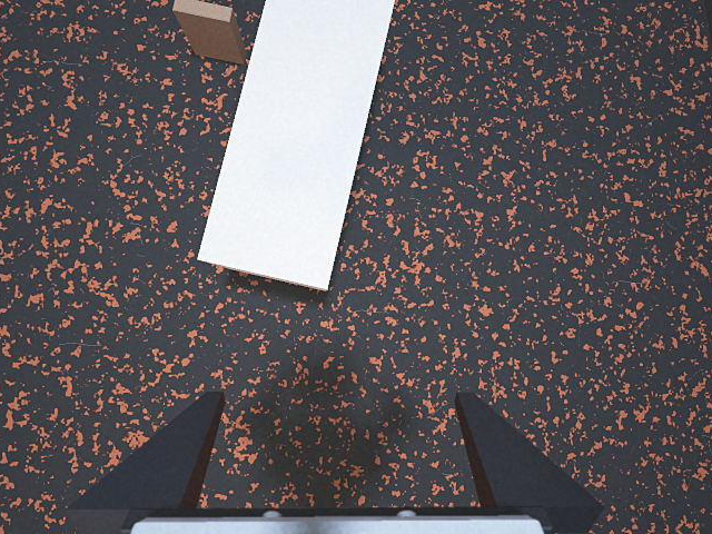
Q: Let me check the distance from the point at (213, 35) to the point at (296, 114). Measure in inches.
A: ~5.6 inches
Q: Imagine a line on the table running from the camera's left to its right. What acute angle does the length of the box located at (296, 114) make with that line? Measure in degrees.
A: ~77°
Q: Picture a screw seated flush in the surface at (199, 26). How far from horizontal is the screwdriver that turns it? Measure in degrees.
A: ~0°
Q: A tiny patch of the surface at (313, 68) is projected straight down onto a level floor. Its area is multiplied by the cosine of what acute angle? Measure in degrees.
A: ~0°
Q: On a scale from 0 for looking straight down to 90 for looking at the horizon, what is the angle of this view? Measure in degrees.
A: ~6°
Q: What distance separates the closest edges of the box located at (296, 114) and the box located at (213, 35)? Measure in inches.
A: ~1.5 inches
